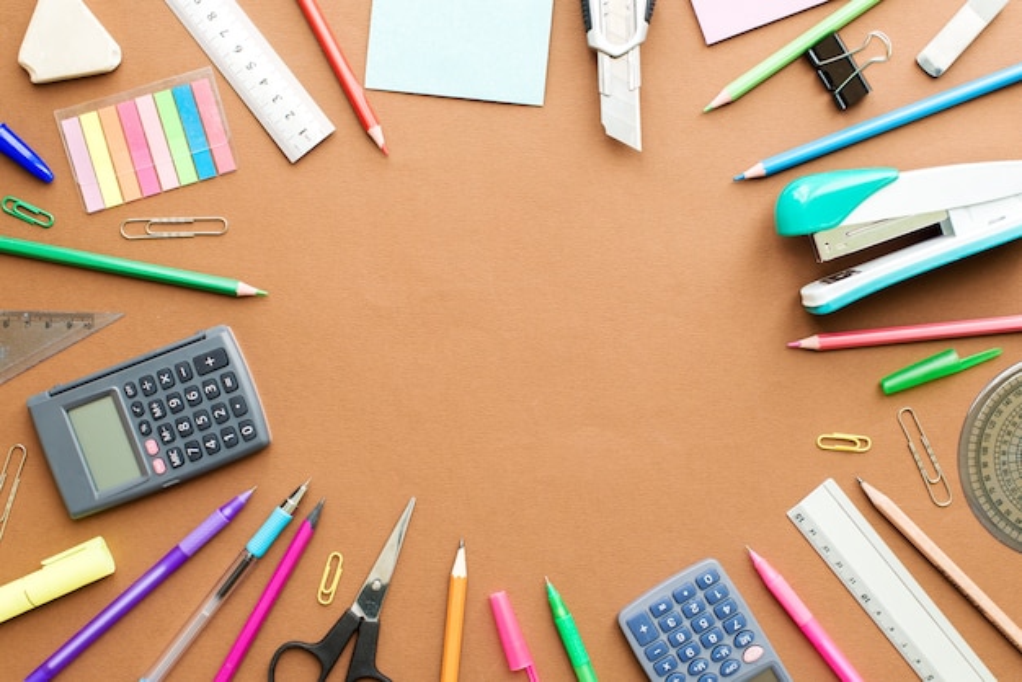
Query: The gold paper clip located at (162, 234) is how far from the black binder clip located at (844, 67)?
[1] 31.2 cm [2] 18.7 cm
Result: 1
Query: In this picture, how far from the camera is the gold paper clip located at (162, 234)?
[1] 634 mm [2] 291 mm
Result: 1
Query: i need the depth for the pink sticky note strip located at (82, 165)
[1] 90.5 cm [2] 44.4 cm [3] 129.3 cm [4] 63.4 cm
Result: 4
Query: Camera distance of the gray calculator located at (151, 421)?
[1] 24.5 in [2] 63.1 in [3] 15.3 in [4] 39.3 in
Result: 1
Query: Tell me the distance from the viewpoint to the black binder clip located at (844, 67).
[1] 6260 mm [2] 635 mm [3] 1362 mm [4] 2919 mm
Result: 2
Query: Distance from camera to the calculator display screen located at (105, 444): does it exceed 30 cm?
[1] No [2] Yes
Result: 2
